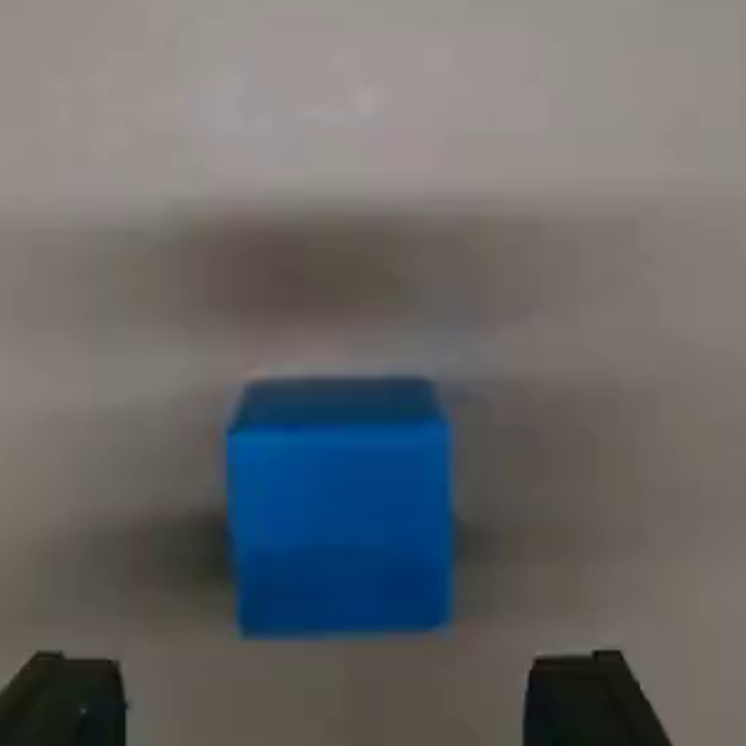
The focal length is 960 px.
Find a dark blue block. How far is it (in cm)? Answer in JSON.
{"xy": [340, 503], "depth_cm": 20.8}
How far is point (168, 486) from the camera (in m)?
0.255
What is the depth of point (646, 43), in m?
0.238
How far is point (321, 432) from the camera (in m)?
0.206
